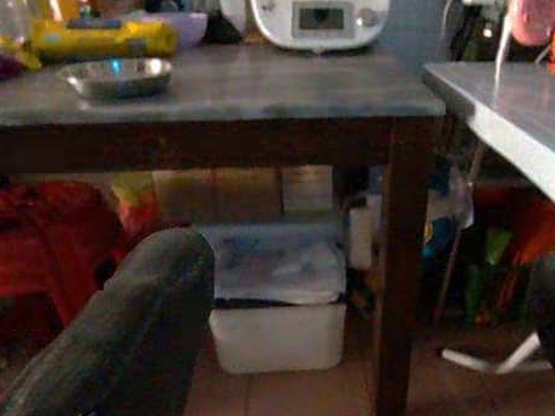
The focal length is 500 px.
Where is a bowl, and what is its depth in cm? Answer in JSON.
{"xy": [133, 79], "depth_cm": 66.1}
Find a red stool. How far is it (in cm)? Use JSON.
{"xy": [22, 240], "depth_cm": 85.6}
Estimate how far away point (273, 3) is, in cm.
96.8
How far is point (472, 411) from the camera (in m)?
1.078
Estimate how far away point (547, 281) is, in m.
0.097
